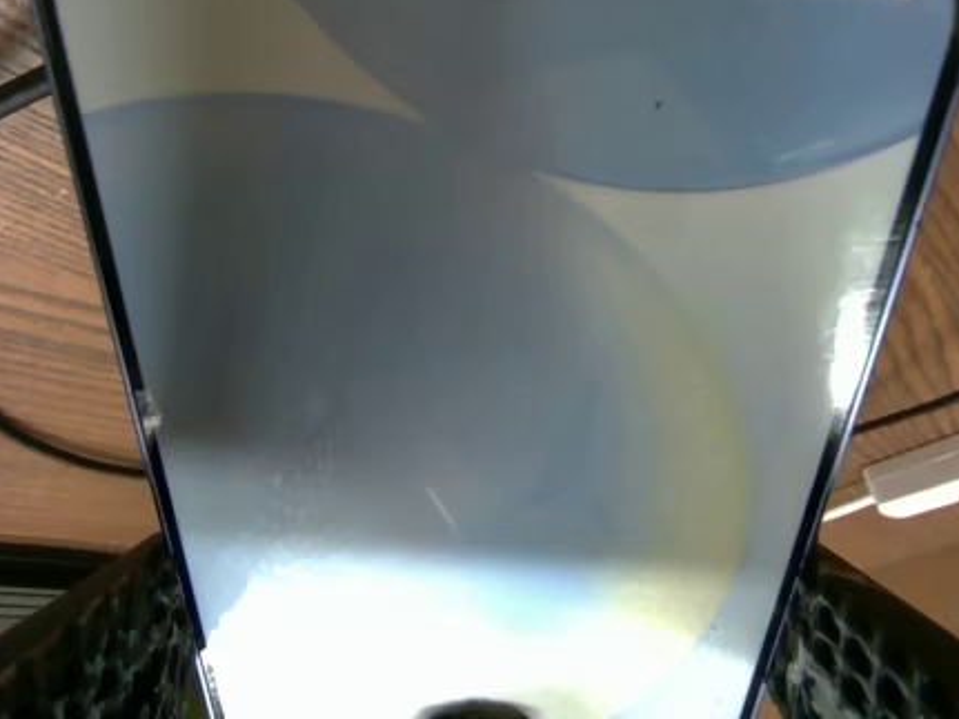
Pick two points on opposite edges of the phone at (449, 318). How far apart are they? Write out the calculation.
Physical span ≈ 7.6 cm
Endpoints: (112, 318), (884, 318)
Span in the image = 884 - 112 = 772 px
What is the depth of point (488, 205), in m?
0.07
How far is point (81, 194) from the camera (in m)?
0.07
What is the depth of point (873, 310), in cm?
6.8
